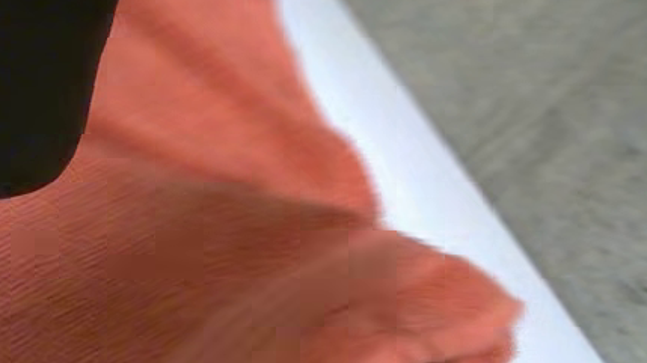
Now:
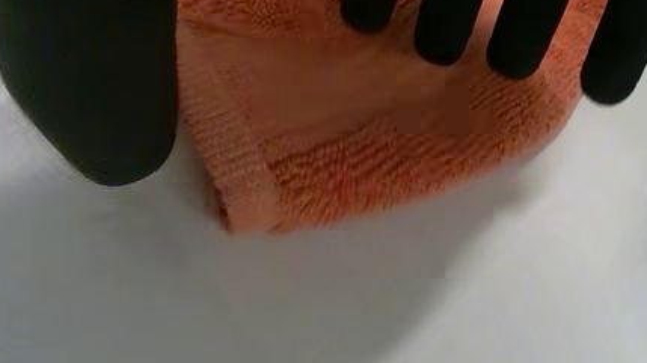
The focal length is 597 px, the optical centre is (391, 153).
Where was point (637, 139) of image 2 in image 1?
out of view
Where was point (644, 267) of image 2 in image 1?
out of view
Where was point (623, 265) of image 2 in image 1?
out of view
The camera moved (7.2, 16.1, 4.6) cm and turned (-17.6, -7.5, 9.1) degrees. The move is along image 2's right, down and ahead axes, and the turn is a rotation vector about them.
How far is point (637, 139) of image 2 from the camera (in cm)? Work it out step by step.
Same point in image 1: out of view, so can't triangulate
Depth by eye: about 25.6 cm
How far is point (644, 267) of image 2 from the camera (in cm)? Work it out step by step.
Same point in image 1: out of view, so can't triangulate
Depth by eye: about 20.7 cm
